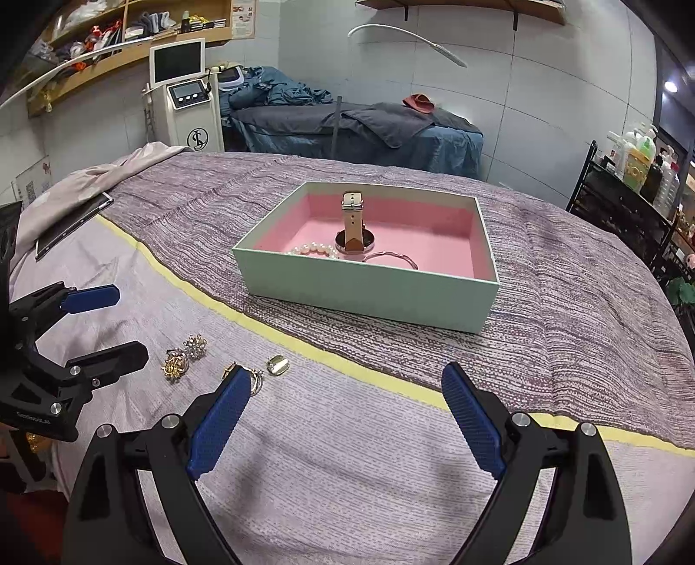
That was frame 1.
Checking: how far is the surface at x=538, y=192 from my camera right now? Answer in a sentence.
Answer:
The depth is 38.4 inches.
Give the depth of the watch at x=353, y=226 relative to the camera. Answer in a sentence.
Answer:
I'd estimate 9.4 inches.
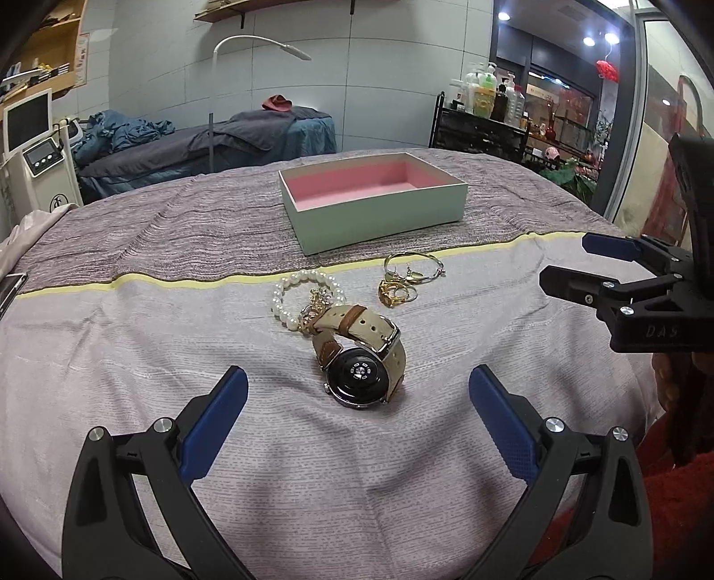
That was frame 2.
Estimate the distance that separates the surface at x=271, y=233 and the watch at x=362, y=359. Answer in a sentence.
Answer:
The distance is about 8.1 inches.
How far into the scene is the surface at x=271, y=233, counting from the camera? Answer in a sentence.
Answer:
It's about 12.1 inches away.
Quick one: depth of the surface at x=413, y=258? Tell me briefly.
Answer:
Around 10.2 inches.
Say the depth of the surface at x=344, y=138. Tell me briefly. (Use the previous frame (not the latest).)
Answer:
Looks like 32.7 inches.
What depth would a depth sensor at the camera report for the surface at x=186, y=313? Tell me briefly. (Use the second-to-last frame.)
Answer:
Somewhere near 8.2 inches.
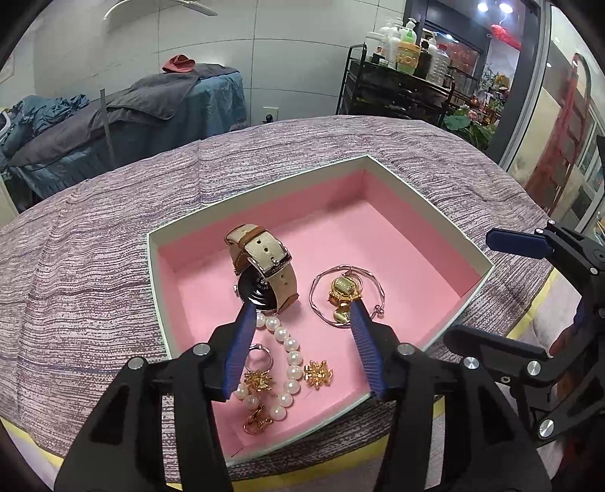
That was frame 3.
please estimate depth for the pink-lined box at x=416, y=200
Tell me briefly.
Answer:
Close to 6.6 inches.
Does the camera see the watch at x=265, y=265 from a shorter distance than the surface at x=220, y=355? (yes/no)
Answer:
no
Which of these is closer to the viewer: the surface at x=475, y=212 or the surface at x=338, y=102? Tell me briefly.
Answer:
The surface at x=475, y=212, I think.
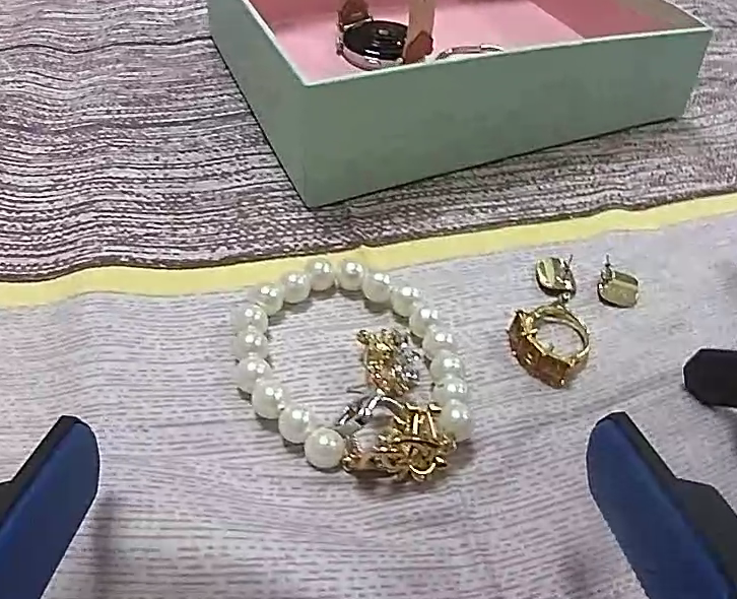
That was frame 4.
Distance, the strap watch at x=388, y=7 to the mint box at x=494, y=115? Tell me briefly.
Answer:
Best guess: 5.5 inches.
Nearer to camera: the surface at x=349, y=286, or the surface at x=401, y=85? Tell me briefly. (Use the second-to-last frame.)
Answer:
Looks like the surface at x=349, y=286.
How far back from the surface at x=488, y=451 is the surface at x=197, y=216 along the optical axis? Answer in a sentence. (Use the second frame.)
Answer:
It's 8.4 inches deeper.
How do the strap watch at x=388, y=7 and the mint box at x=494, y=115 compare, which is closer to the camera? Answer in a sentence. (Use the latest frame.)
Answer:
The mint box is closest.
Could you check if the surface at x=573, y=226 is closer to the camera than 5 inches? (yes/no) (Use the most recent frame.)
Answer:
no
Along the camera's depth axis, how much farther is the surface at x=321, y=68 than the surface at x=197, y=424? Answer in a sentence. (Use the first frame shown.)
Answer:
My estimate is 59.9 inches.
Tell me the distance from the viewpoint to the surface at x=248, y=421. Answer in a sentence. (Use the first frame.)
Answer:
The camera is 5.5 inches from the surface at x=248, y=421.
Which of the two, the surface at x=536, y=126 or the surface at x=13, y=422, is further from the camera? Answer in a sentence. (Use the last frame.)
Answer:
The surface at x=536, y=126 is deeper.
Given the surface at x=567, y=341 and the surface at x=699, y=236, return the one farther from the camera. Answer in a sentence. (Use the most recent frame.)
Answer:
The surface at x=699, y=236 is farther.
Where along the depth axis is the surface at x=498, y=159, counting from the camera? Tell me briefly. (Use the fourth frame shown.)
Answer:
Depth: 9.3 inches.
